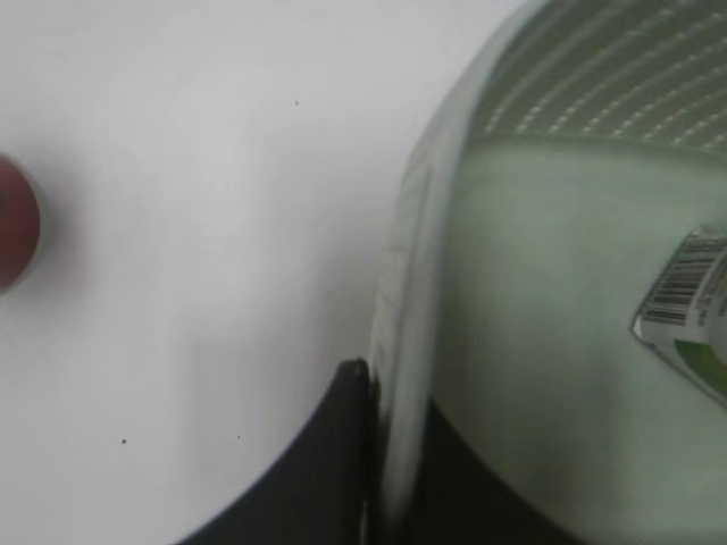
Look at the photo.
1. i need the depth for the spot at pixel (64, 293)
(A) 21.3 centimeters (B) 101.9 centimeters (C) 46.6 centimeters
A
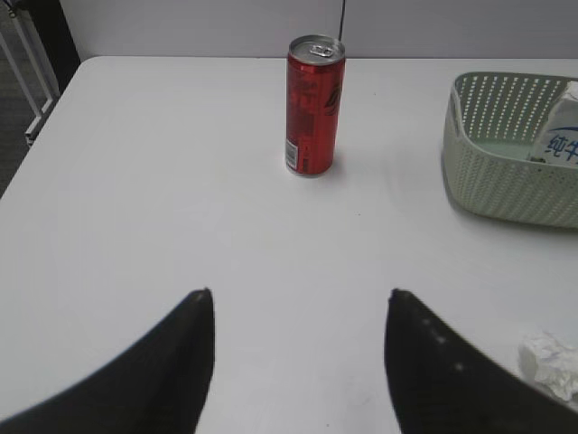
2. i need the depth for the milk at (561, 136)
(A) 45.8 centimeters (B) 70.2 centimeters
A
